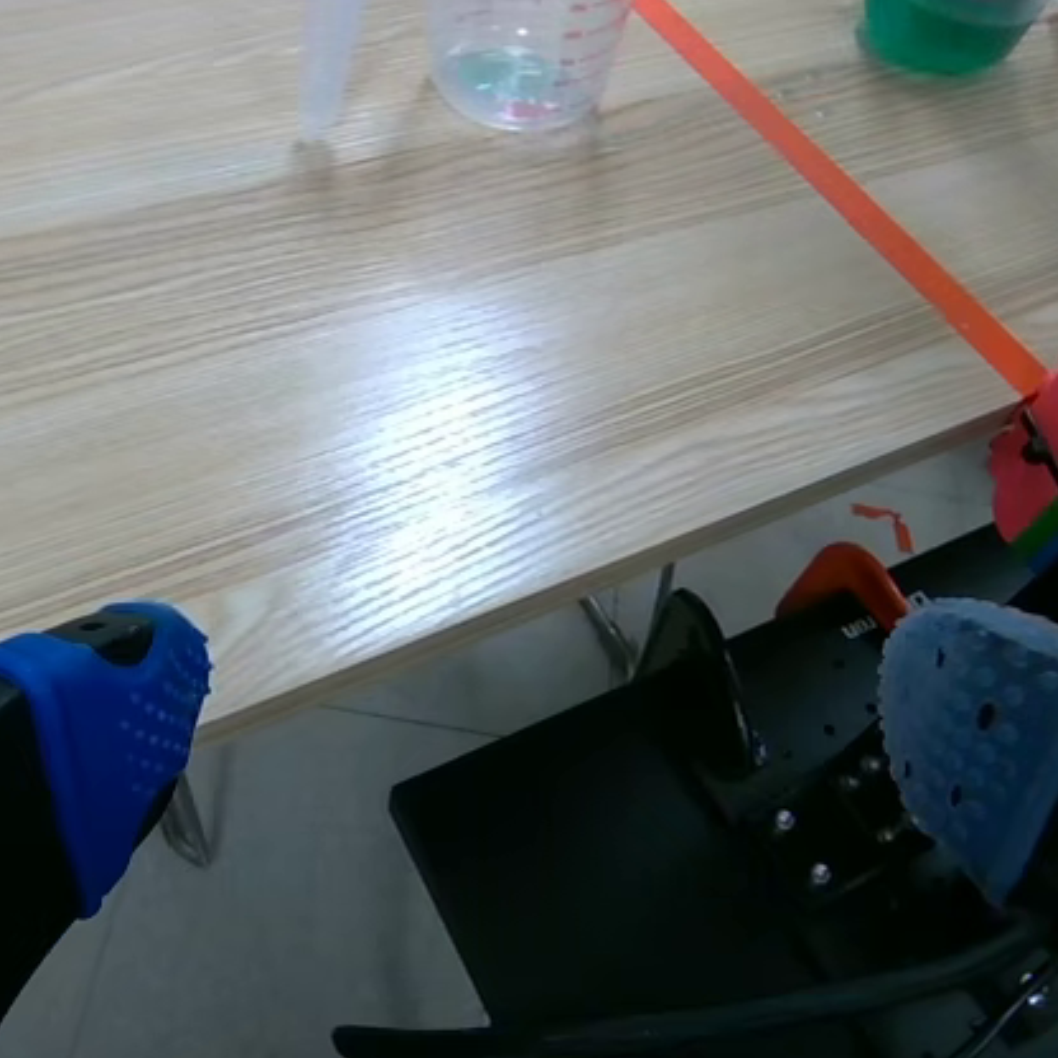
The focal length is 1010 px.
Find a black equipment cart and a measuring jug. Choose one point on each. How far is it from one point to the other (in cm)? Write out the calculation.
Black equipment cart: at (764, 944), depth ≈ 47.3 cm
Measuring jug: at (522, 39), depth ≈ 37.4 cm
Difference in the image plane ≈ 39.3 cm
Depth difference = 47.3 - 37.4 = 9.9 cm
Straight-line distance = sqrt(difference in the image plane^2 + depth difference^2) = sqrt(39.3^2 + 9.9^2) = 40.5 cm
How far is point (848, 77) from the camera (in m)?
0.456
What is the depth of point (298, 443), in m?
0.314
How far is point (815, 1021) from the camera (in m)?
0.425
